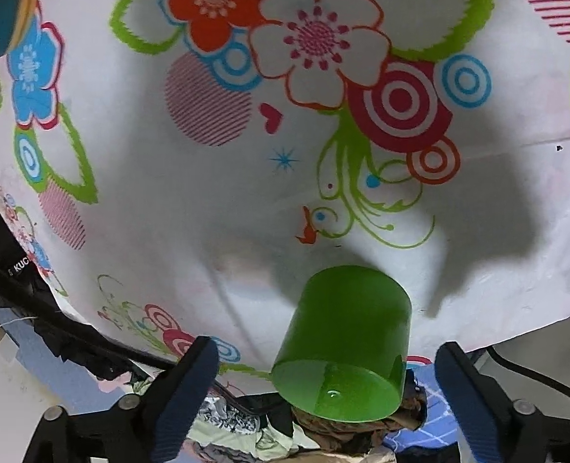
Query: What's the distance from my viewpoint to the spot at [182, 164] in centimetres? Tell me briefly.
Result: 11.6 centimeters.
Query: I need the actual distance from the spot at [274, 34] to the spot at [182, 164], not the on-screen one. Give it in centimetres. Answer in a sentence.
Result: They're about 6.2 centimeters apart.
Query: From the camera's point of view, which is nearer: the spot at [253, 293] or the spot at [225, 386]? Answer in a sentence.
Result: The spot at [253, 293] is closest.
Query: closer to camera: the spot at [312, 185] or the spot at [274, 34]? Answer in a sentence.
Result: That's the spot at [274, 34].
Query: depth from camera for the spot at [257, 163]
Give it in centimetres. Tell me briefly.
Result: Roughly 10.5 centimeters from the viewpoint.
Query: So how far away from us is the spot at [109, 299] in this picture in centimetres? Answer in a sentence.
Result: It's about 21.2 centimeters away.
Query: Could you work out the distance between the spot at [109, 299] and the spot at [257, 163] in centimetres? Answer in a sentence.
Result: It comes to 18.7 centimeters.
